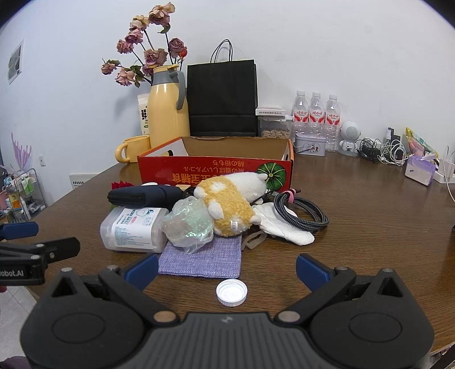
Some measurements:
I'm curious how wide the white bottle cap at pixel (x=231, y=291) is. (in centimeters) 3.0 centimeters
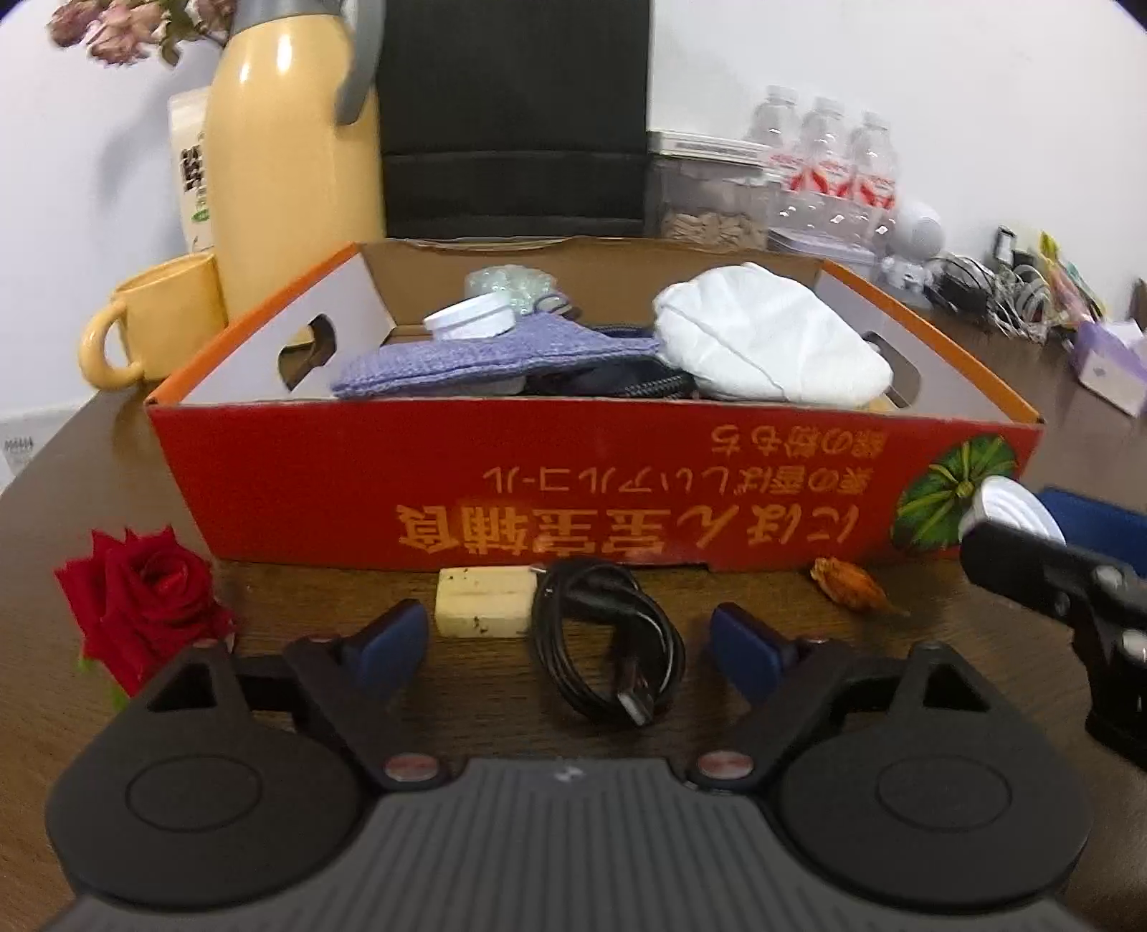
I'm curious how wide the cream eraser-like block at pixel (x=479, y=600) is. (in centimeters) 2.9 centimeters
